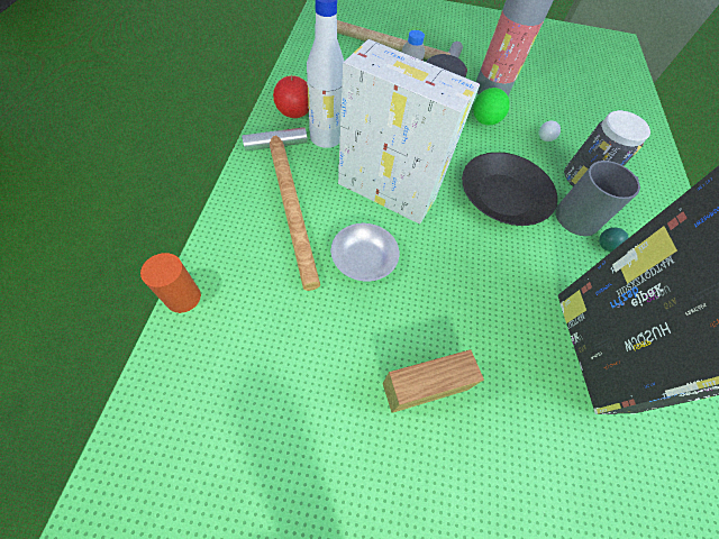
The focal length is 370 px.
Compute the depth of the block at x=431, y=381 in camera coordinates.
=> 42.8 cm.
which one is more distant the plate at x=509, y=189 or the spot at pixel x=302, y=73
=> The spot at pixel x=302, y=73.
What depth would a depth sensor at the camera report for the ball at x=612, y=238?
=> 58.6 cm.
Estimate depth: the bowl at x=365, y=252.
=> 57.3 cm.
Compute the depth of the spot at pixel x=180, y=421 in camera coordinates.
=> 44.1 cm.
